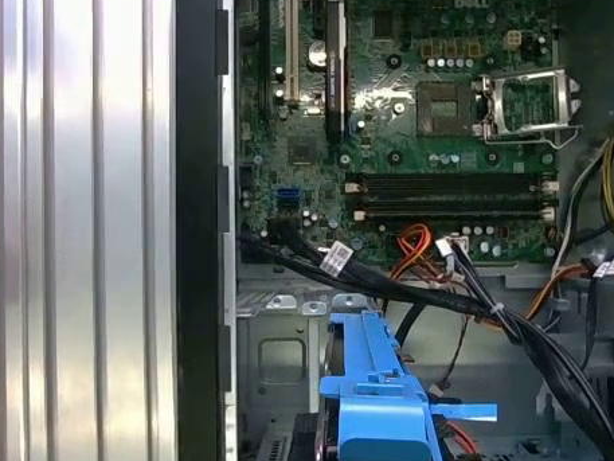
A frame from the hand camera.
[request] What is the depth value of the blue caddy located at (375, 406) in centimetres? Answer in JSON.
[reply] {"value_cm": 11}
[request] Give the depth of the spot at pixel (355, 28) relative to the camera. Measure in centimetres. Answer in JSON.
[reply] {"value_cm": 41}
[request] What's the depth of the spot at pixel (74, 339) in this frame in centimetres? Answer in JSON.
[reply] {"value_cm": 43}
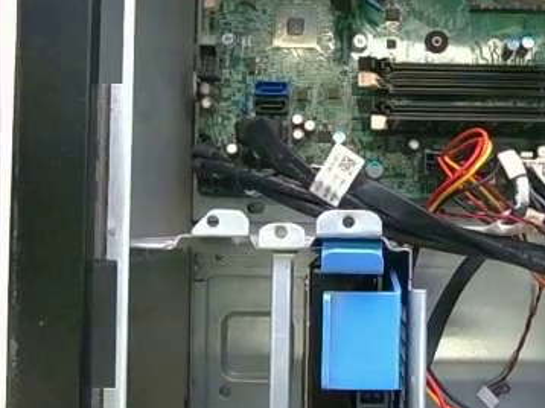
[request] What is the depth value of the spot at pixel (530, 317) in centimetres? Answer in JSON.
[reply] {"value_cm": 30}
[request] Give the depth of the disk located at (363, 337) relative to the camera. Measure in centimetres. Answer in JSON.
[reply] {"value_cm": 16}
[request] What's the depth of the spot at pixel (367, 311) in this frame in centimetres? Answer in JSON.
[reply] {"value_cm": 16}
